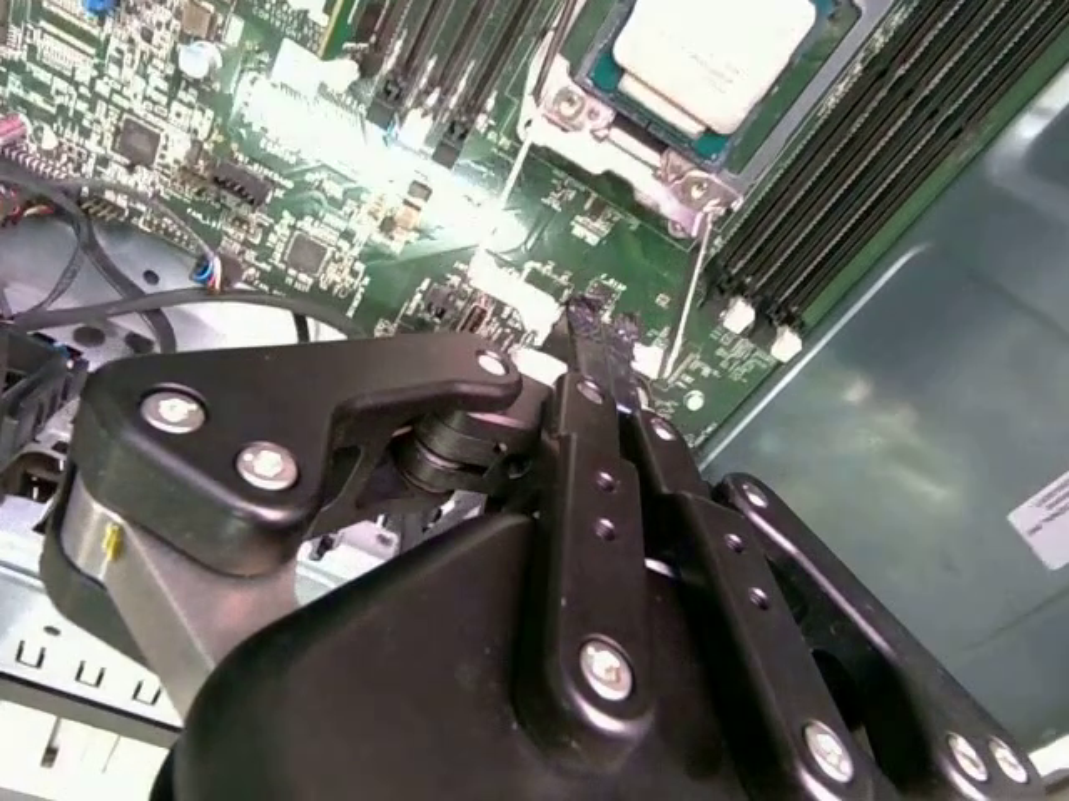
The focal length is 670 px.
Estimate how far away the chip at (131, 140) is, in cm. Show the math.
True span ≈ 1.3 cm
Endpoints: (117, 135), (158, 150)
Span in the image = √((158 - 117)² + (150 - 135)²) = 44 px
Depth = focal length × true span / span in the image = 670 × 1.3 / 44 = 19.8 cm
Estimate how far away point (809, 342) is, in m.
0.231
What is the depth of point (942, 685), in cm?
9.2
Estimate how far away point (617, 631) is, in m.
0.067
